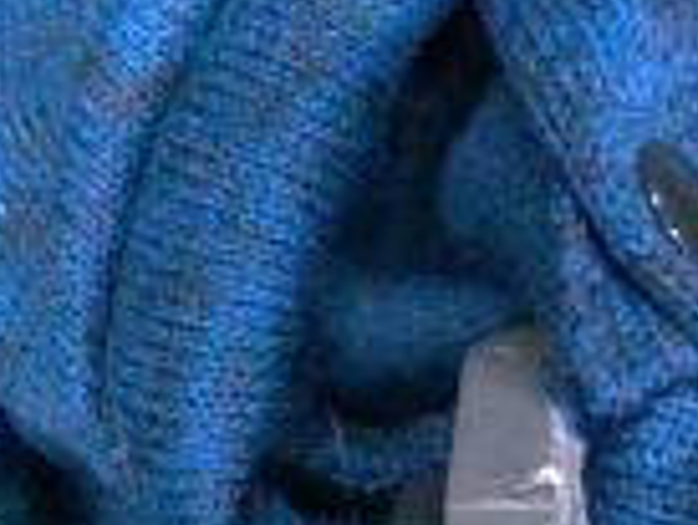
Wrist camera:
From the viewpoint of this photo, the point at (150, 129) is 9.4 centimetres away.
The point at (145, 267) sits 9.5 centimetres from the camera.
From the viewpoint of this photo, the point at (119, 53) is 9.3 centimetres away.
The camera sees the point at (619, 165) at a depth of 8.9 centimetres.
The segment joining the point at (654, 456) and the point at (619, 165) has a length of 2.4 centimetres.
